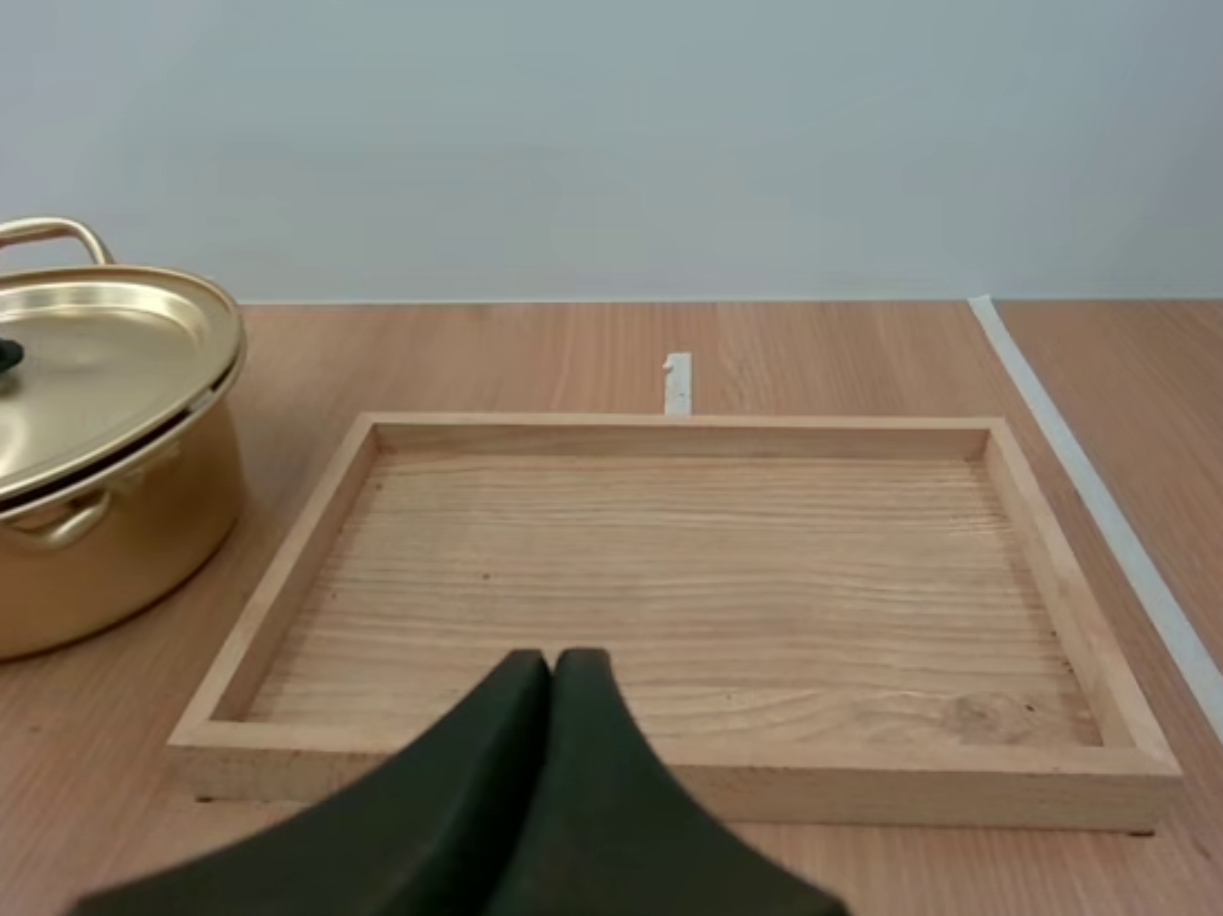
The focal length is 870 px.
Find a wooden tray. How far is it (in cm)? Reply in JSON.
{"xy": [670, 581], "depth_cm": 29.3}
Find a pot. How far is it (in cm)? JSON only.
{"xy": [70, 514], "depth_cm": 25.2}
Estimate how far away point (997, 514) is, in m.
0.315
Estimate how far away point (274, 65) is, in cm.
41.5
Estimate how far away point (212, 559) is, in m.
0.321
